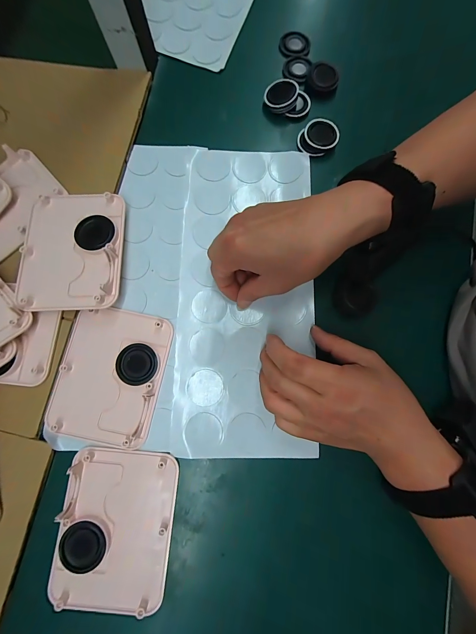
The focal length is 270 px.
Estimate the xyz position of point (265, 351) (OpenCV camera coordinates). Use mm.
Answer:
(25, 32, 246)

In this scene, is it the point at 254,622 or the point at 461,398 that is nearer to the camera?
the point at 461,398

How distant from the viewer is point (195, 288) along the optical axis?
0.285 m

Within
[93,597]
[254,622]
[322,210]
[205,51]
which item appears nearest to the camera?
[322,210]

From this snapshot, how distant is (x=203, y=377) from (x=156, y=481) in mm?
102

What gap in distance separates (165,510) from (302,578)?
25.9cm

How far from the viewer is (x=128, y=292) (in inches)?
11.07

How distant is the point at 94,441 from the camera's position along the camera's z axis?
9.99 inches

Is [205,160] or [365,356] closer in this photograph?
[365,356]

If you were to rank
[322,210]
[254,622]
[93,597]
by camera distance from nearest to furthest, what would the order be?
[322,210] < [93,597] < [254,622]

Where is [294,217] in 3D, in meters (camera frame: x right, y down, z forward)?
(0.043, -0.075, 0.205)

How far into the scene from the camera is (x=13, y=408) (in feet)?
0.837

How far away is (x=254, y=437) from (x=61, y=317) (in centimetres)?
22.3

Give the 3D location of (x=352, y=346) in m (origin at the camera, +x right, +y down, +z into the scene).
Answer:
(0.104, 0.027, 0.247)

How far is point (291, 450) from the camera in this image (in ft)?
0.845

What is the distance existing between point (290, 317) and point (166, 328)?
0.129 meters

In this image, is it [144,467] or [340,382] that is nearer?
[340,382]

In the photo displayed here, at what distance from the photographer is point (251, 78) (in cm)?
43.9

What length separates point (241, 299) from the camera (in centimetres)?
27.1

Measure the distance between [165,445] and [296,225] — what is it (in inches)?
8.91

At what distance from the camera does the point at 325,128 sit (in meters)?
0.308

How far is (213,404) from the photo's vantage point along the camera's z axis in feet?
0.864

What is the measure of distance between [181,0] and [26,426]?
54.5 cm
